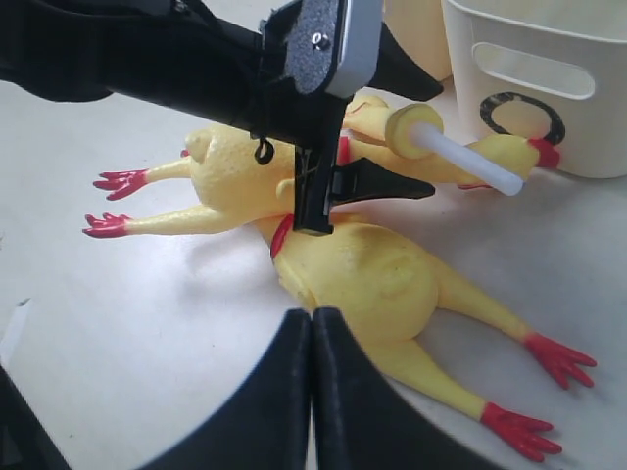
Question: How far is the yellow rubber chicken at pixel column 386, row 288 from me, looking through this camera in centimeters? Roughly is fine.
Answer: 30 centimetres

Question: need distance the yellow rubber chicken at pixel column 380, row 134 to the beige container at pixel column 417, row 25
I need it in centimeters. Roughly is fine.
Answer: 11 centimetres

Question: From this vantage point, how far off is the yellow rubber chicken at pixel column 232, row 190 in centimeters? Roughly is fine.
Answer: 35 centimetres

